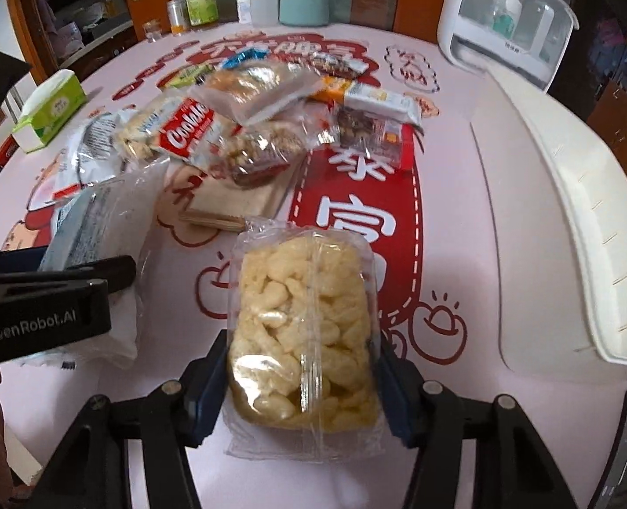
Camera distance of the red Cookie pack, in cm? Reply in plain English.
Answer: The photo places the red Cookie pack at a depth of 17.8 cm.
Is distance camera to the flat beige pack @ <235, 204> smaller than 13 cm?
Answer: no
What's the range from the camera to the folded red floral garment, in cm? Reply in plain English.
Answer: I'd need a view that shows the folded red floral garment, and this one doesn't.
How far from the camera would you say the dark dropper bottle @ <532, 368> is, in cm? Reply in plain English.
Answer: This photo doesn't show any dark dropper bottle.
